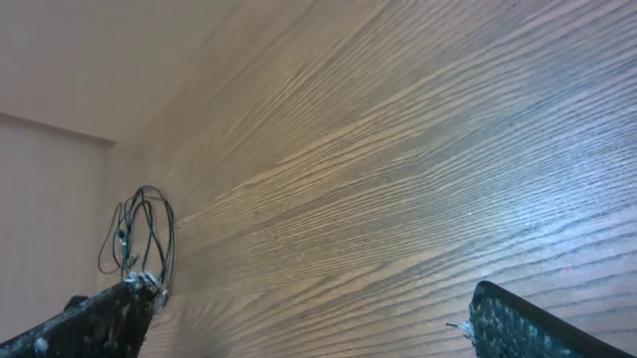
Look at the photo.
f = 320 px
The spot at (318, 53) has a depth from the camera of 17.1 in.
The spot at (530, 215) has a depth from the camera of 9.3 in.
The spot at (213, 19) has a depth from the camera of 25.6 in.
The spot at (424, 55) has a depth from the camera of 12.7 in.
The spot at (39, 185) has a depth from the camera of 34.4 in.
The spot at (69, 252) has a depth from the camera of 34.2 in.
